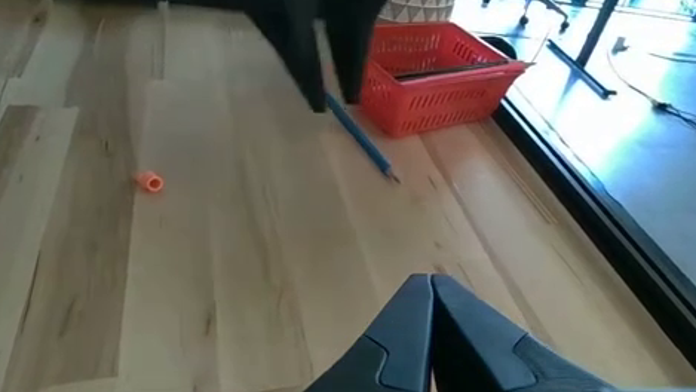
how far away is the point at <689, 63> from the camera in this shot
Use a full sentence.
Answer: From where the picture was taken, the point at <689, 63> is about 354.8 cm away.
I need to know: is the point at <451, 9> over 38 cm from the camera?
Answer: yep
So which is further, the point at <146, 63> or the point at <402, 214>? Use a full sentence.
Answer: Of the point at <146, 63> and the point at <402, 214>, the one farther from the camera is the point at <146, 63>.
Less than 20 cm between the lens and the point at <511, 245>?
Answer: nope
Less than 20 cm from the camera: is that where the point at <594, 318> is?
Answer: nope
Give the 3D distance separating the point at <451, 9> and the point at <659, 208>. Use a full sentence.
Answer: A straight line from the point at <451, 9> to the point at <659, 208> would be 191.2 cm long.
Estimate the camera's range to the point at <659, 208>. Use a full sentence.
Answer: The point at <659, 208> lies at roughly 196.0 cm from the camera.
